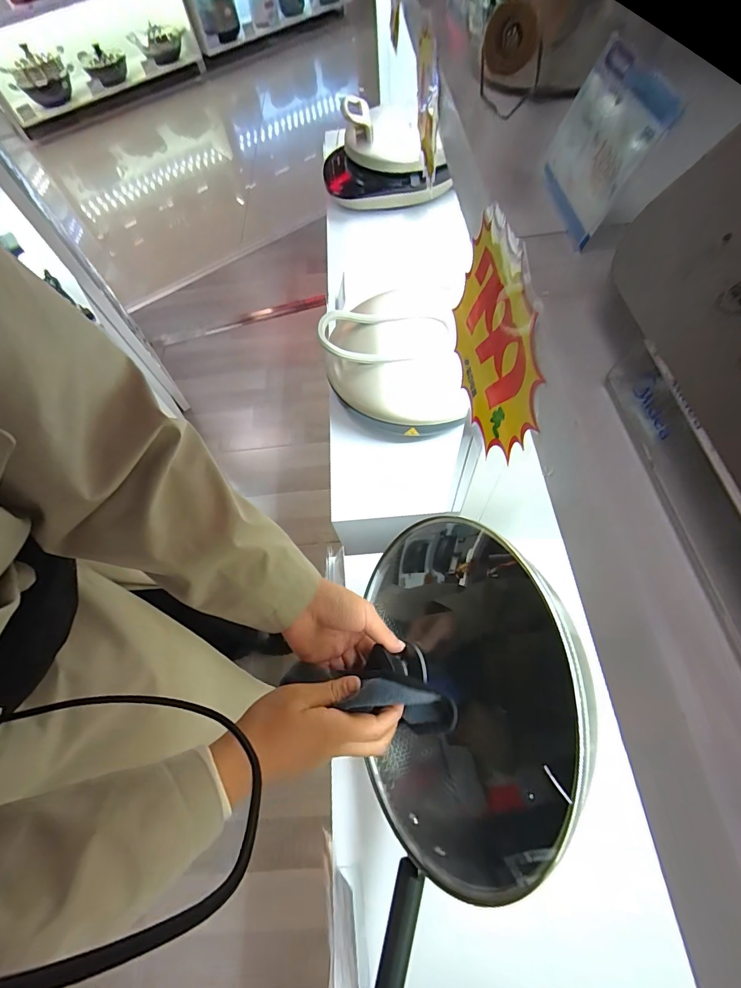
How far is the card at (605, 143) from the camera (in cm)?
23.6
